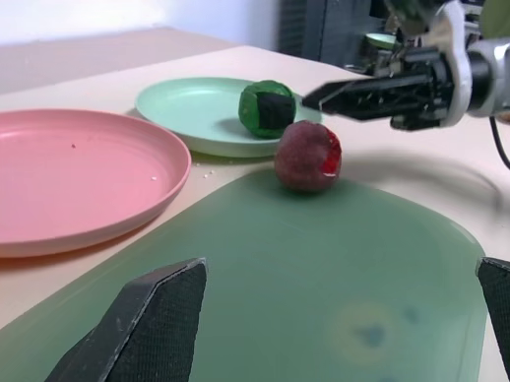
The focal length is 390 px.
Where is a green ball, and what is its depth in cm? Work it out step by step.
Pixel: (266, 102)
Edge pixels: (239, 109), (295, 109)
Size in pixels = 295 - 239 = 56 px
Physical size ≈ 5.7 cm
Distance = focal length · physical size / size in pixels = 390 · 5.7 / 56 = 39.7 cm
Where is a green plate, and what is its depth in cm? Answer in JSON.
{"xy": [196, 107], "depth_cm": 44.6}
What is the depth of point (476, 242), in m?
0.30
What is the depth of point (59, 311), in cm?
20.0
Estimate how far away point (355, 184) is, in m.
0.35
